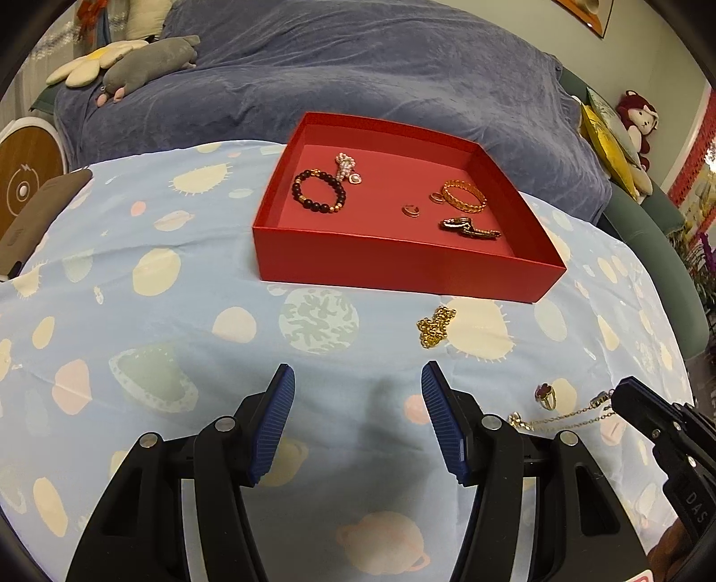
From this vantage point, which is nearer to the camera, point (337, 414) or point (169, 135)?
point (337, 414)

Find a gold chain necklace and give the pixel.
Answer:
[565,417]

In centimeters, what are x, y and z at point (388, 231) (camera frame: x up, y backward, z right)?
(6.3, -24.2, 2.5)

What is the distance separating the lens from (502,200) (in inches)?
10.75

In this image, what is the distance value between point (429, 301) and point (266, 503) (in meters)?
0.17

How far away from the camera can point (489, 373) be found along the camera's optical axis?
0.18 m

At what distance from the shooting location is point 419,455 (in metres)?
0.14

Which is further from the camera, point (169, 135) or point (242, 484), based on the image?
point (169, 135)

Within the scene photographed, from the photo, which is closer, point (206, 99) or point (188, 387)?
point (188, 387)

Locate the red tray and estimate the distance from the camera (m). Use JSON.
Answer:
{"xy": [403, 269], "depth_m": 0.182}

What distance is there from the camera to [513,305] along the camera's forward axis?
8.56 inches

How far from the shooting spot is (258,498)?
10.9 cm

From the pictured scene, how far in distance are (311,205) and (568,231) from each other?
391 millimetres

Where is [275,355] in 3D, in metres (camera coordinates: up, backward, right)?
(-0.032, -0.158, -0.050)

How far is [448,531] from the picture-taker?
0.11m

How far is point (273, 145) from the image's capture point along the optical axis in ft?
1.02

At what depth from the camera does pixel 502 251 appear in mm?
255

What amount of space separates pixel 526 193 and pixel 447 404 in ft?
3.07

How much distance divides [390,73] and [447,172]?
2.508 ft
